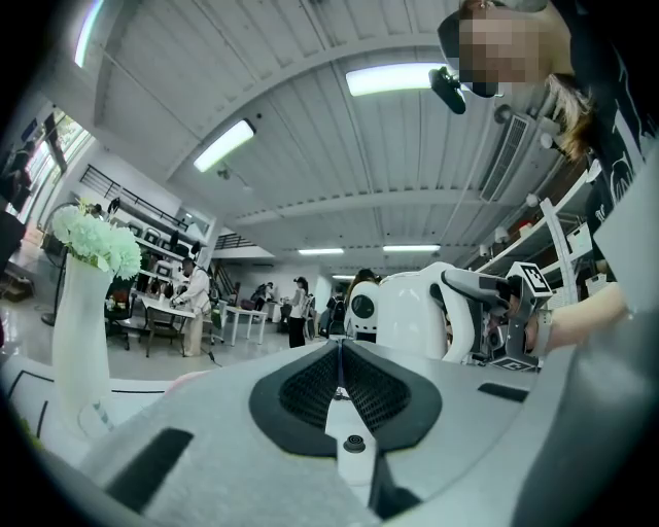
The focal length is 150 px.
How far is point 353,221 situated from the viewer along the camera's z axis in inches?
122.63

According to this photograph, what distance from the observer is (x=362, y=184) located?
86.04 inches

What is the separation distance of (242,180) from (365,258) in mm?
3804

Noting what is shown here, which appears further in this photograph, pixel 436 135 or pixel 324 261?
pixel 324 261

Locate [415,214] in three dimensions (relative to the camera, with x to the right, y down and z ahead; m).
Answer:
(1.524, -0.898, 2.618)

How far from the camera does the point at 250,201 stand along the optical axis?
2.80 meters

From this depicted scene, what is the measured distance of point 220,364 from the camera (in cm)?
167.3

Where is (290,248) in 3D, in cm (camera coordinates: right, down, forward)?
(-130.7, -44.9, 471.6)

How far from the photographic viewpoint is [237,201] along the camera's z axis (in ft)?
9.20

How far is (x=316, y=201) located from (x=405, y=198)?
147.7cm

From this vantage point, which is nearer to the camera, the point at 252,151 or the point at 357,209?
the point at 252,151

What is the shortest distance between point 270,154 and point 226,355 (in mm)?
3111

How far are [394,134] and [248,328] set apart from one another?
14.336ft

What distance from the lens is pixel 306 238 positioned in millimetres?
3978

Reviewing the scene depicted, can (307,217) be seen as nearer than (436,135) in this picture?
No

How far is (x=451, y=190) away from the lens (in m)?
1.86

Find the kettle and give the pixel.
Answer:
[412,320]

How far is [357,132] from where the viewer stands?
1413mm
